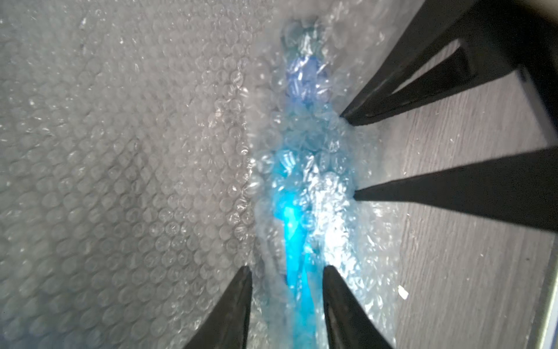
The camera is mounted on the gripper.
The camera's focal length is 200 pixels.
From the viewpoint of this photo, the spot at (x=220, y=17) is 145 mm away.
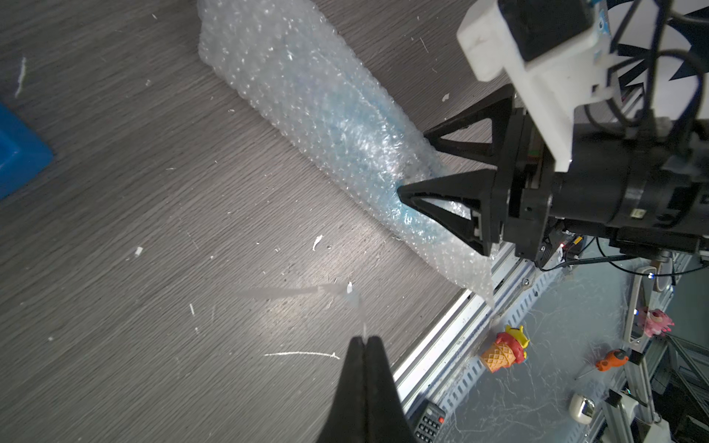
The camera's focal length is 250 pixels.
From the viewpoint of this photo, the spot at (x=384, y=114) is 189 mm away.
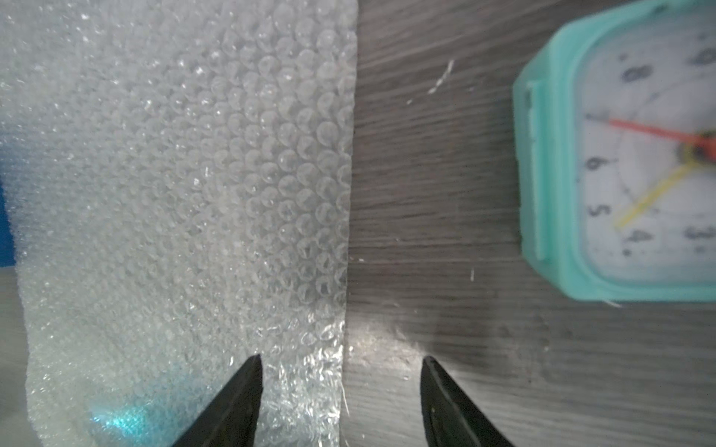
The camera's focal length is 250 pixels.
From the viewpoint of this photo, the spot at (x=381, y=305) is 109 mm away.
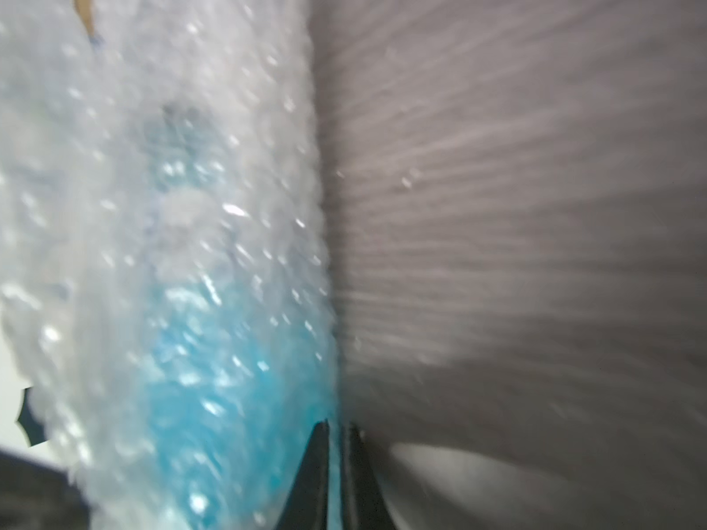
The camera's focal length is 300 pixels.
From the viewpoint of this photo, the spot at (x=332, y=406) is 103 mm away.
